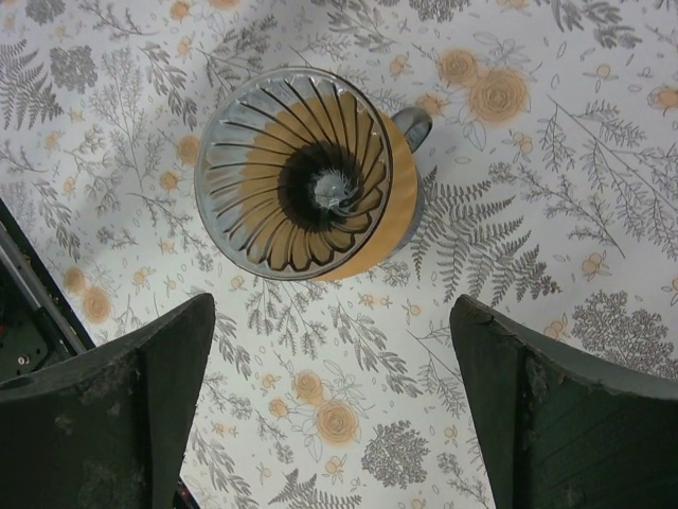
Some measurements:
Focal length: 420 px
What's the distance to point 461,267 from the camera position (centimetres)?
about 34.6 cm
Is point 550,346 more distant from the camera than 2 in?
yep
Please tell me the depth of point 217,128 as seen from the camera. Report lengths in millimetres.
about 226 mm
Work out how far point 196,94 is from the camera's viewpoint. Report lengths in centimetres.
about 41.3 cm
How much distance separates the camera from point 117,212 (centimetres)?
about 44.3 cm
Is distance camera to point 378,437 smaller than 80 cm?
yep
